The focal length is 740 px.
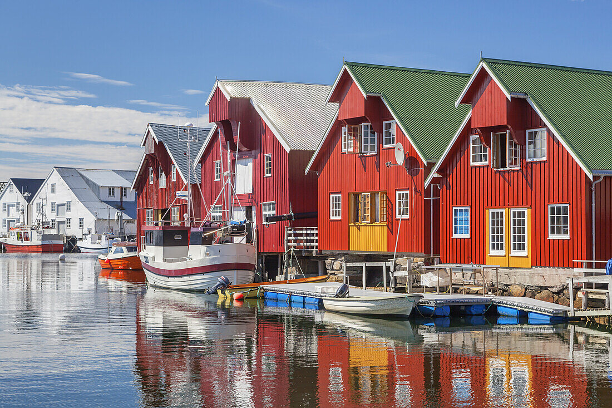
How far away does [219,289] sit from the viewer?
37312 mm

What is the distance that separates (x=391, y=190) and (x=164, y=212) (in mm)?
29020

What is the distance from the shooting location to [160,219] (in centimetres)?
5981

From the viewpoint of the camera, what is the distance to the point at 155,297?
1535 inches

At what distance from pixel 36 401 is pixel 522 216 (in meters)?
20.2

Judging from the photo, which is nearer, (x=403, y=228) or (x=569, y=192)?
(x=569, y=192)

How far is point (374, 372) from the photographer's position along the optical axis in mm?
18578

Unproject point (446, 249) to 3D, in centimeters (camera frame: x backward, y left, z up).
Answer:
(-3244, -619, -199)

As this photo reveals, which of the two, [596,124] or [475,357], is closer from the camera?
[475,357]

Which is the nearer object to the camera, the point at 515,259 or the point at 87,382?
the point at 87,382

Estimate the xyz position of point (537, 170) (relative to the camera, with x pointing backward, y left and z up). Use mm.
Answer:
(-29016, -9115, 1316)

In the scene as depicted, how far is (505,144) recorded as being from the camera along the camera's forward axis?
30.7 meters

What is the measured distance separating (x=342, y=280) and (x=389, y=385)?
20144 mm

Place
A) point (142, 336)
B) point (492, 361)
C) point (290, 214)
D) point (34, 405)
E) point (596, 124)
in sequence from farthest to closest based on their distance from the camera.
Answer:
point (290, 214)
point (596, 124)
point (142, 336)
point (492, 361)
point (34, 405)

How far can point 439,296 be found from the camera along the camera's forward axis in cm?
2838

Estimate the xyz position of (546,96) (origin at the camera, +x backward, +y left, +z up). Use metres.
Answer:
(-30.30, -9.88, 4.42)

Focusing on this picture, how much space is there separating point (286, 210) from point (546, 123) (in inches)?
699

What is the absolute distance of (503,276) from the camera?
1168 inches

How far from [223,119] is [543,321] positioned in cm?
2533

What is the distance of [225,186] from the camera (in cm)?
4800

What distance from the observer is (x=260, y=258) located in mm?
44969

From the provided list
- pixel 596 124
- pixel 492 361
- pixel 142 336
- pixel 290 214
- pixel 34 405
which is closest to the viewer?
pixel 34 405

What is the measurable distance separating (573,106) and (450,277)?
8.73 meters
